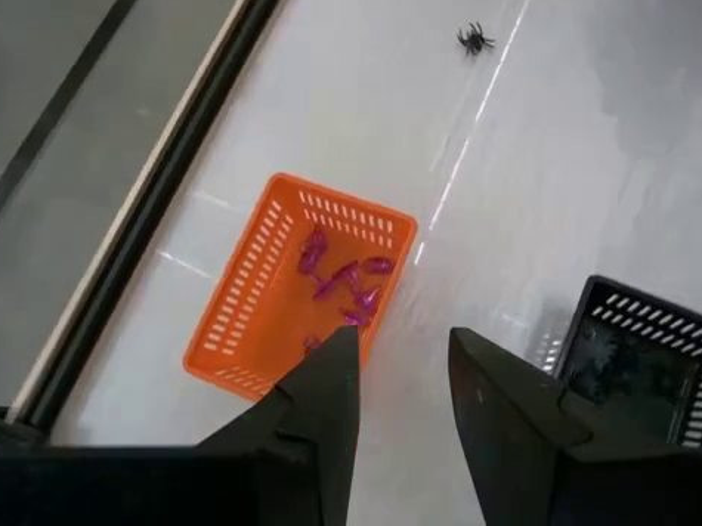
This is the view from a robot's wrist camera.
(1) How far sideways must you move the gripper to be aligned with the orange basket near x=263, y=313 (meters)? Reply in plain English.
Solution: Centering the tool tip on the orange basket near x=263, y=313 calls for a sideways translation of 0.088 meters to the left.
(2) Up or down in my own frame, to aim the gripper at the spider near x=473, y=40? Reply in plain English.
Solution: In the end effector's frame, the vertical direction toward the spider near x=473, y=40 is up.
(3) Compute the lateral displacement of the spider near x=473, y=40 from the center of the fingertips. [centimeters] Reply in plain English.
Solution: With respect to the gripper tips, the lateral displacement of the spider near x=473, y=40 is 8.8 centimeters to the right.
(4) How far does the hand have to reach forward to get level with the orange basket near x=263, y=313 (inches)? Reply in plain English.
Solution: Looking down the gripper's axis, the fingertips are behind the orange basket near x=263, y=313 by 9.6 inches.
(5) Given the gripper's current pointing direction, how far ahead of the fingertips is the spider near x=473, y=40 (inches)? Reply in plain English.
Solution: For the fingertips to be even with the spider near x=473, y=40, the arm must advance 14.6 inches.
